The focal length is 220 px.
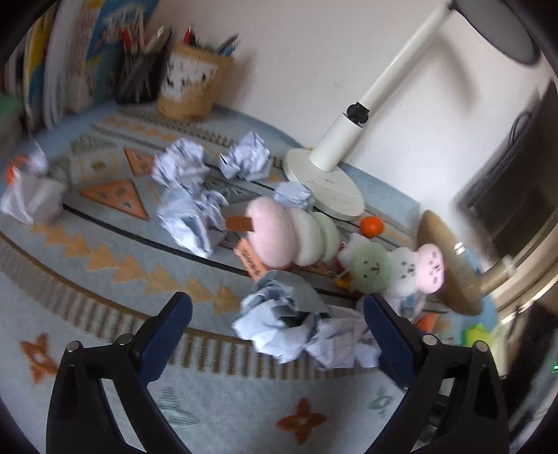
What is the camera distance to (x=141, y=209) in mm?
168

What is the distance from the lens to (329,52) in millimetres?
272

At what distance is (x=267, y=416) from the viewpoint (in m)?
0.112

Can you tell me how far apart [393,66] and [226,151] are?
29.7cm

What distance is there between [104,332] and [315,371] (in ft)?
0.542

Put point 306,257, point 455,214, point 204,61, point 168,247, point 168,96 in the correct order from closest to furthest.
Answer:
point 168,247 < point 306,257 < point 204,61 < point 168,96 < point 455,214

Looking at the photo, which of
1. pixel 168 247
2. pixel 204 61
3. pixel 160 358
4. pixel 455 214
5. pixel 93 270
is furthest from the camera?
pixel 455 214

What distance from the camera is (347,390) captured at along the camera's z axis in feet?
0.491

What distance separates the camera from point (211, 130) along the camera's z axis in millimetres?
305

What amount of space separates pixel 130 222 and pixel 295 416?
208 millimetres

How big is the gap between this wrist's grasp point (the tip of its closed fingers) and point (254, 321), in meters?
0.033

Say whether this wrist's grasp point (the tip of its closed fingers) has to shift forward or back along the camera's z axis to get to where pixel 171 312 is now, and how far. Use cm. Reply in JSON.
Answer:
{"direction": "back", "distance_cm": 4.6}

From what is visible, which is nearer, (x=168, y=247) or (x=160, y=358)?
(x=160, y=358)

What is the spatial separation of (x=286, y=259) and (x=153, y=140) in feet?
0.754

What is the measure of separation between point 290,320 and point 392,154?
439mm

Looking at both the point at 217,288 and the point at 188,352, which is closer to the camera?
the point at 188,352

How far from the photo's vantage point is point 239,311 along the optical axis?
159mm

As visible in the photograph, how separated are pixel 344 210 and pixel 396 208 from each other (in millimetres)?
250

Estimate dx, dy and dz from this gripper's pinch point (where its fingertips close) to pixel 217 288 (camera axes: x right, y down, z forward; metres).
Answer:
(-0.047, 0.009, 0.031)

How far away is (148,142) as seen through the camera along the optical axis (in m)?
0.223

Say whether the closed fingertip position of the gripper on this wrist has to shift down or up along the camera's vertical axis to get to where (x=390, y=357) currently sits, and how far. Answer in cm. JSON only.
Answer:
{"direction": "down", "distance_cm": 1.9}

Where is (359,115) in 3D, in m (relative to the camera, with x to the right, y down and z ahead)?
(0.136, -0.193, 0.293)

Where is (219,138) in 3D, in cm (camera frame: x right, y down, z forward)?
(-8.8, -14.6, 29.9)

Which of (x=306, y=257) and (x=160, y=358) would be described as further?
(x=306, y=257)

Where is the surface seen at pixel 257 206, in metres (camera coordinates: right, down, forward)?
(-0.014, -0.020, 0.159)

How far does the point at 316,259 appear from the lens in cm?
19.5

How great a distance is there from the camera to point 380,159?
0.426m
